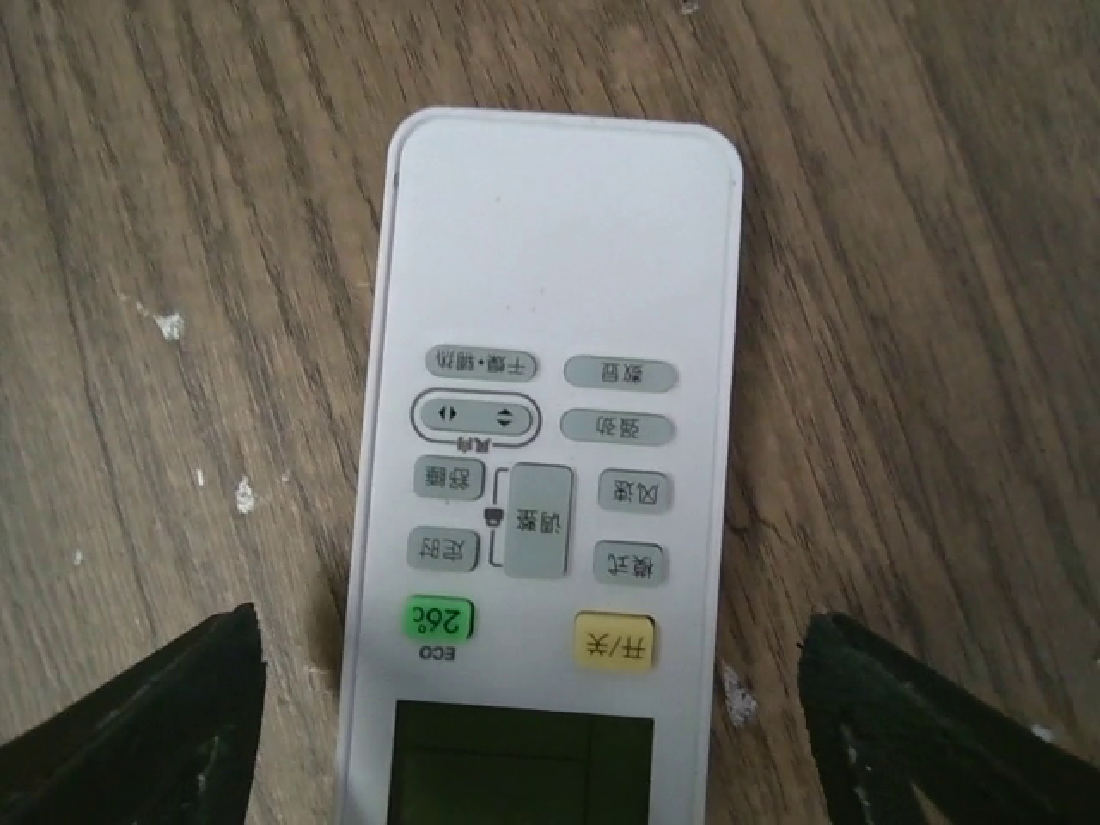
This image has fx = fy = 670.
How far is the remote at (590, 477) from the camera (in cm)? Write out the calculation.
True span: about 5.6 cm
Endpoints: (361, 463), (725, 486)
Apparent span = sqrt((725 - 361)^2 + (486 - 463)^2) = 365 px
Depth = focal length * true span / apparent span = 670 * 5.6 / 365 = 10.3 cm
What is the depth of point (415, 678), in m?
0.101
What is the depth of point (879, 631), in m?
0.114
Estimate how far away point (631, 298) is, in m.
0.104
